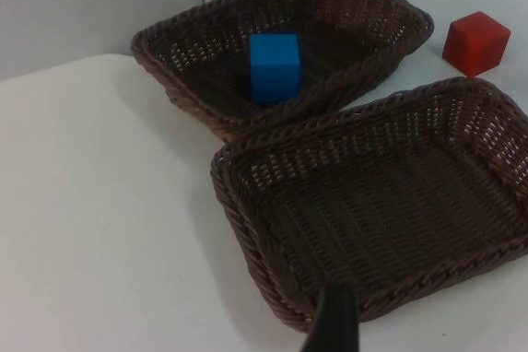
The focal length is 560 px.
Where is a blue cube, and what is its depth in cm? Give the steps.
Location: (276, 66)
Edge pixels: (251, 69), (301, 68)
Size in pixels = √((301 − 251)² + (69 − 68)²) = 50 px
Real size ≈ 5.0 cm
Depth = focal length × real size / size in pixels = 560 × 5.0 / 50 = 56.0 cm
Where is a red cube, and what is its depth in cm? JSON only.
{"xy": [475, 42], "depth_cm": 63.9}
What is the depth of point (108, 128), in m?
0.590
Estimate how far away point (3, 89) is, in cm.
62.2
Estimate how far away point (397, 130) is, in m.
0.552
